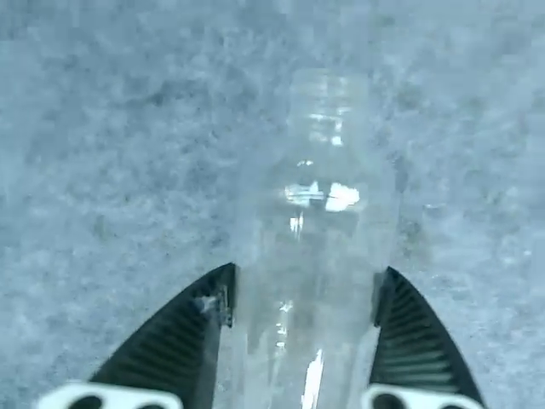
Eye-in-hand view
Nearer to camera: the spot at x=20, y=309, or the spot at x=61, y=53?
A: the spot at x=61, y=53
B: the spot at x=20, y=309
A
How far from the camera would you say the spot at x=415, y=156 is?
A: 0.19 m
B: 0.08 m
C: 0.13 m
C
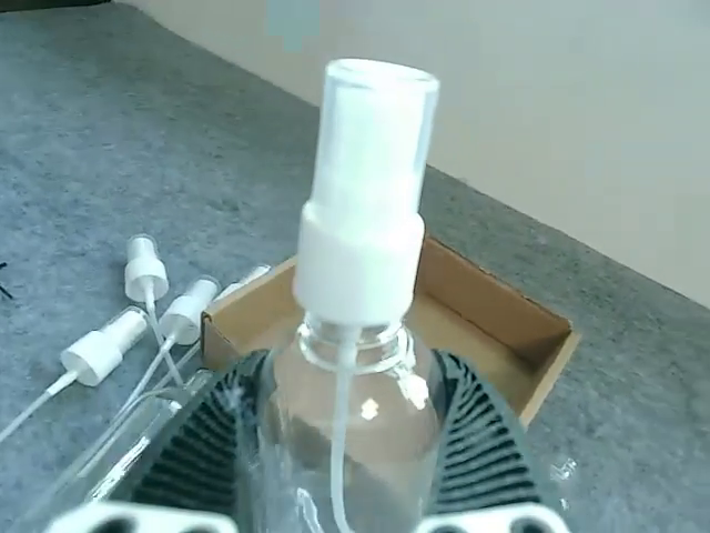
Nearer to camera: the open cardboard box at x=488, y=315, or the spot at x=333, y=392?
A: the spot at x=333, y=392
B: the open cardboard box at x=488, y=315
A
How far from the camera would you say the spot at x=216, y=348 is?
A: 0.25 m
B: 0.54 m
A
